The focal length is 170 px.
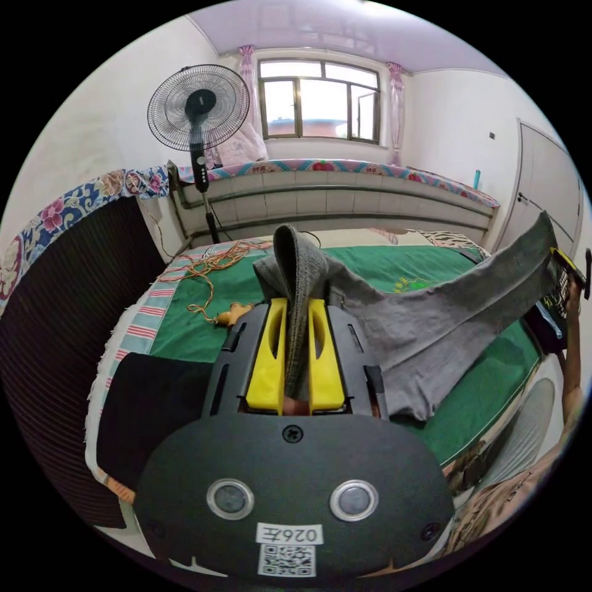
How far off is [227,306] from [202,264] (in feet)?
0.852

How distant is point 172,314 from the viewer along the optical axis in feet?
1.537

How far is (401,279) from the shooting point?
55.8 cm

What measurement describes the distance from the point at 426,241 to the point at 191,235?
5.258 ft

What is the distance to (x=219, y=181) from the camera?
3.085 ft

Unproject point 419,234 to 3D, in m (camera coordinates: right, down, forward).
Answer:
(0.729, -0.408, 0.844)

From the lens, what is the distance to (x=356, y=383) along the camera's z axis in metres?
0.068

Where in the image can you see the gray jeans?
(425, 327)

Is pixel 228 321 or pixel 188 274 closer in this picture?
pixel 228 321

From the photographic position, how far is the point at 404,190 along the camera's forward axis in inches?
43.94

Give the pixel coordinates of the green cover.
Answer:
[468,394]

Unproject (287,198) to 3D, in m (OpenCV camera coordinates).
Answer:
(-0.074, -0.742, 1.113)

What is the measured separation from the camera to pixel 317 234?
2.662ft

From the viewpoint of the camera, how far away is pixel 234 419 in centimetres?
4.9

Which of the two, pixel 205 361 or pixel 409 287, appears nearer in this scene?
pixel 205 361

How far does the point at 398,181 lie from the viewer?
106.3cm

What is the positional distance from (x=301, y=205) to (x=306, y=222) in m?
0.141

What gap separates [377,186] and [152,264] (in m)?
1.567

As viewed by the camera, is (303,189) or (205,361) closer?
(205,361)
